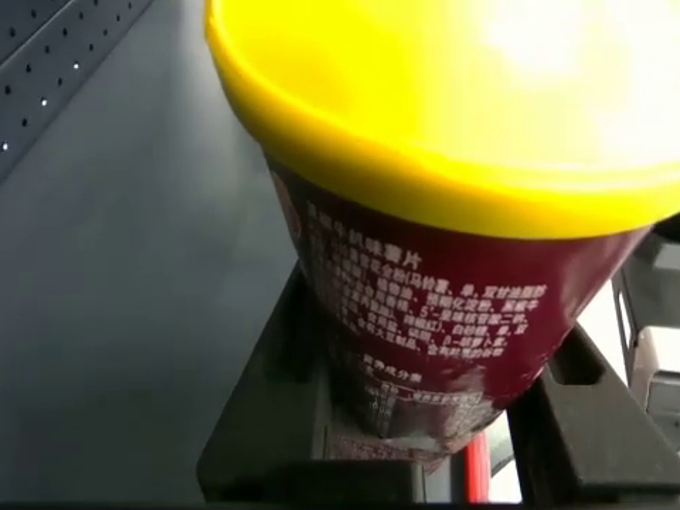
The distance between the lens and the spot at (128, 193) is 12 inches.
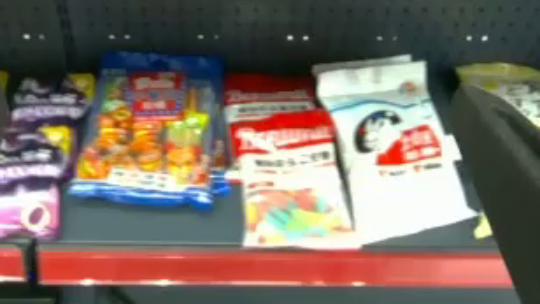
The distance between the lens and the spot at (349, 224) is 26 inches.
